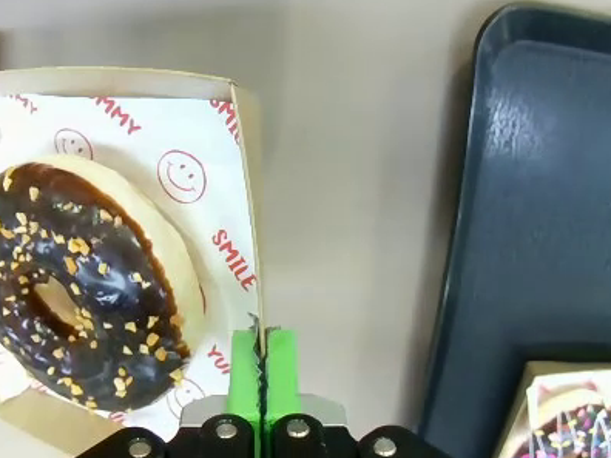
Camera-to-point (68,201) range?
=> The distance between the camera and point (68,201) comes out to 0.141m.
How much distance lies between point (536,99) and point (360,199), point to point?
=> The vector from point (536,99) to point (360,199) has a length of 0.117m.
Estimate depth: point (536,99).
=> Seen from the camera, point (536,99) lies at a depth of 0.294m.
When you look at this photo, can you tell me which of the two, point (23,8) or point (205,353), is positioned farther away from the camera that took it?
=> Depth comparison of point (23,8) and point (205,353): the farther is point (23,8).
